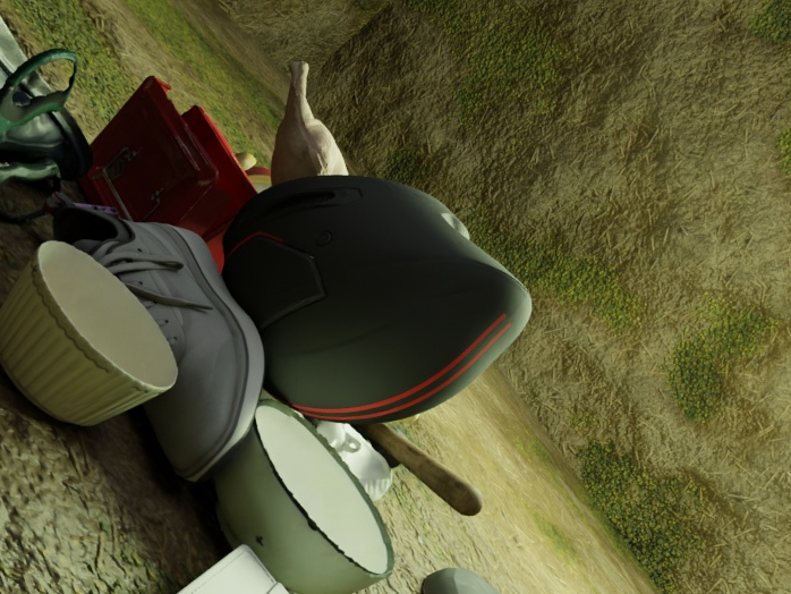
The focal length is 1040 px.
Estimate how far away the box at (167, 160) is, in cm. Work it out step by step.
Opposite edges: (107, 123), (253, 197)
Actual size across the line of sight ≈ 14.8 cm
Size in pixels = √((253 − 107)² + (197 − 123)²) = 164 px
Distance = focal length × actual size / size in pixels = 1040 × 14.8 / 164 = 93.9 cm
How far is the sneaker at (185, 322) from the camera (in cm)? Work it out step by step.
Opposite edges: (65, 206), (202, 477)
Actual size across the line of sight ≈ 21.6 cm
Size in pixels = √((202 − 65)² + (477 − 206)²) = 304 px
Distance = focal length × actual size / size in pixels = 1040 × 21.6 / 304 = 73.9 cm
